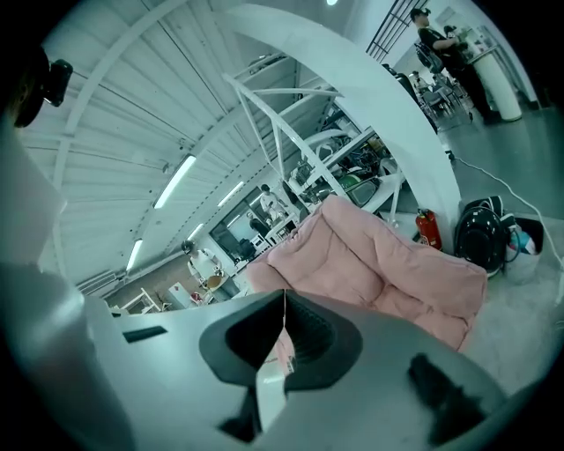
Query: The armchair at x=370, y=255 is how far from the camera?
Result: That's 0.512 m.
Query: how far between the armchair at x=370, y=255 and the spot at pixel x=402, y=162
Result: Best guess: 0.634 m.
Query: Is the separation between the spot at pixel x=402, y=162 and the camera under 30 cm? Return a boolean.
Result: false
